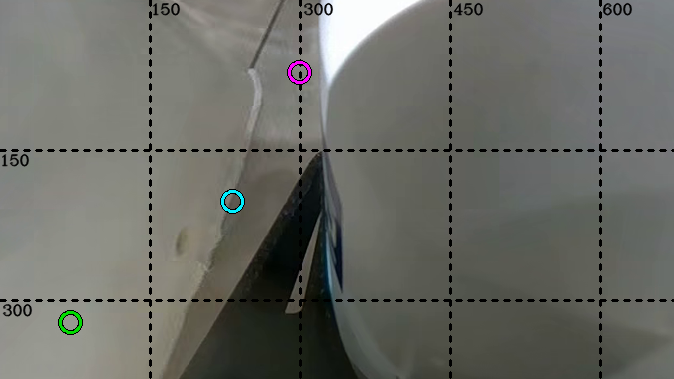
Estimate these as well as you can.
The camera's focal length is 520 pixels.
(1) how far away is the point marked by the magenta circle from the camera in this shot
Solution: Around 37.8 cm
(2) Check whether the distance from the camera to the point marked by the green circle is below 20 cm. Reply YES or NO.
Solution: NO
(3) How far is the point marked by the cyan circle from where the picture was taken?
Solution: Around 35.6 cm
